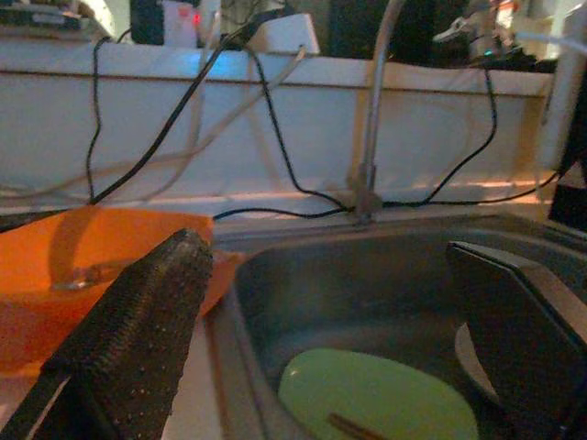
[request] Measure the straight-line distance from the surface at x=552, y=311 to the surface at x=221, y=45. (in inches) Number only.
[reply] 19.0
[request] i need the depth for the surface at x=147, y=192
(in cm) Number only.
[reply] 51.6
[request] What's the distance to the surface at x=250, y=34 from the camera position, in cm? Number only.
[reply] 48.4
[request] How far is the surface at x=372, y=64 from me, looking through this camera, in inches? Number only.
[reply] 19.9
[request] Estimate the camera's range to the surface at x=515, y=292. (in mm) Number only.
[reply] 74
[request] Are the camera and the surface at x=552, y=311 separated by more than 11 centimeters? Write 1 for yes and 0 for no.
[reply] 0
